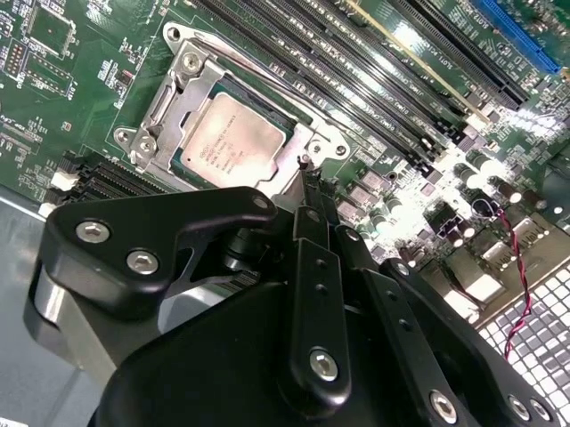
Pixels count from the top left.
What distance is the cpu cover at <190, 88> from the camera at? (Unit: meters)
0.157

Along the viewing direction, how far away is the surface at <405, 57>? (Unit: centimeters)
15.8

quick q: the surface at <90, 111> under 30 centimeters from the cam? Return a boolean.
true

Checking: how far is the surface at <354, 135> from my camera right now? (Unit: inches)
7.0

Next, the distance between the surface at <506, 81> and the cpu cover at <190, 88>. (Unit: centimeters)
14.1

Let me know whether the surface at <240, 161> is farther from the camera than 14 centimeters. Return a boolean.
true

